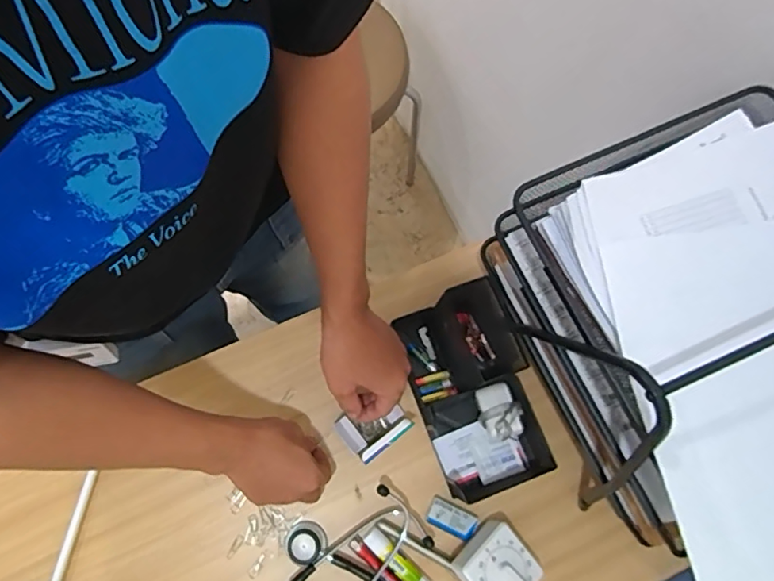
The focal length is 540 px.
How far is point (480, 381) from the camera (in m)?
0.581
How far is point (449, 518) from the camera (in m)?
0.572
